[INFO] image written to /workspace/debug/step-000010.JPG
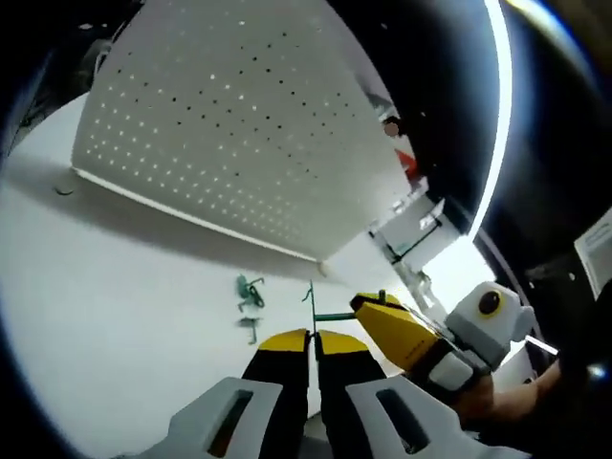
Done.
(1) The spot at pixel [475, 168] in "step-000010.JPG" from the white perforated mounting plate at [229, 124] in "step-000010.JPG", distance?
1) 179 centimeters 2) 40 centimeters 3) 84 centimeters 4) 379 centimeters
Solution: 4)
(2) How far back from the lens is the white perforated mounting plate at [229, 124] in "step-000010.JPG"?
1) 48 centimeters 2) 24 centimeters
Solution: 2)
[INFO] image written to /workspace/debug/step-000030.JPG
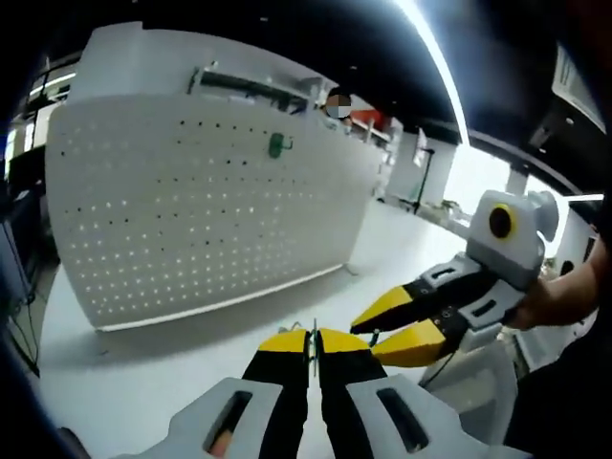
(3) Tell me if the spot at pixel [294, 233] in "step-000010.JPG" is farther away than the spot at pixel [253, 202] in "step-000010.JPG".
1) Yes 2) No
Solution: 1)
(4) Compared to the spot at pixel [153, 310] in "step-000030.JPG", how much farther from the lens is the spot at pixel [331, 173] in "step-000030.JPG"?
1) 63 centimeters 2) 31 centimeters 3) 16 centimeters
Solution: 3)
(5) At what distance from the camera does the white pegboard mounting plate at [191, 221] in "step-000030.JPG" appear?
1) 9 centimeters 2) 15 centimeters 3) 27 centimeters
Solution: 3)
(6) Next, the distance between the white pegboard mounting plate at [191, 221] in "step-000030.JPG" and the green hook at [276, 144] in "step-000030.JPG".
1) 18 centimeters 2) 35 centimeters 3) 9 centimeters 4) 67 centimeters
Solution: 1)
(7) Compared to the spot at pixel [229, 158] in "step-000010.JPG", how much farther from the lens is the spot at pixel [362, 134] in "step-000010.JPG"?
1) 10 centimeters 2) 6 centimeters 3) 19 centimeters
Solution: 2)
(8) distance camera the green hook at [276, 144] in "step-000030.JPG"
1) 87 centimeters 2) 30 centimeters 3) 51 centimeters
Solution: 2)
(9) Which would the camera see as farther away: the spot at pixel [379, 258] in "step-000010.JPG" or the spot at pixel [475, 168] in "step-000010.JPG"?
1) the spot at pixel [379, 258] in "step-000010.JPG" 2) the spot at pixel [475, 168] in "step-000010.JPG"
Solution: 2)
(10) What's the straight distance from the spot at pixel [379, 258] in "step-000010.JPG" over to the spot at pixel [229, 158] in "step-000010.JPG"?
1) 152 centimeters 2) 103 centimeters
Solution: 1)
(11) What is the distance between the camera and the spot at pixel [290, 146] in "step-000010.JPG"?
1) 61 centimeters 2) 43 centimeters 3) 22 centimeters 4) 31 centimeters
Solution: 4)
